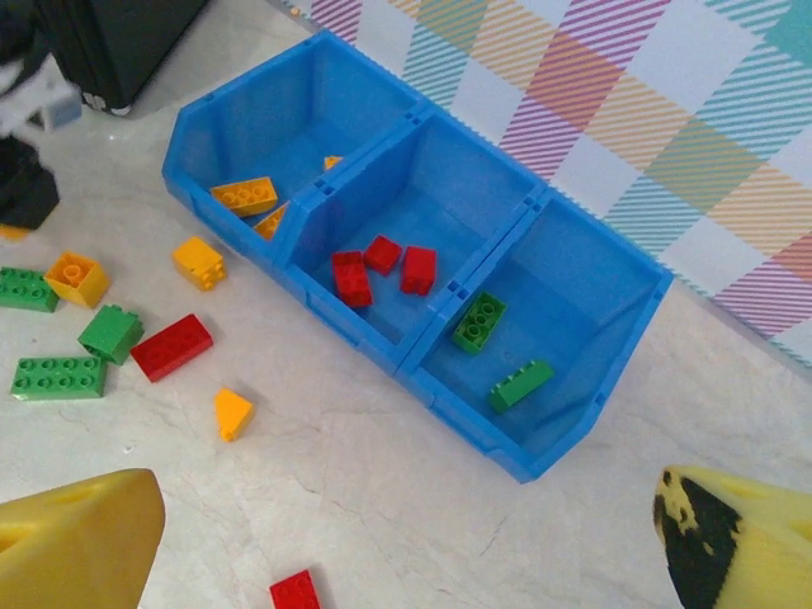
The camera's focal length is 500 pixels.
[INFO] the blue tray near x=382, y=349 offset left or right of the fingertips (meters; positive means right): -0.019
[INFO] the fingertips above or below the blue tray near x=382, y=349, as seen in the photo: below
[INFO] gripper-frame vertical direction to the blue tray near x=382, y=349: down
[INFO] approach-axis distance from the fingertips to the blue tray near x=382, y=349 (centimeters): 31.9
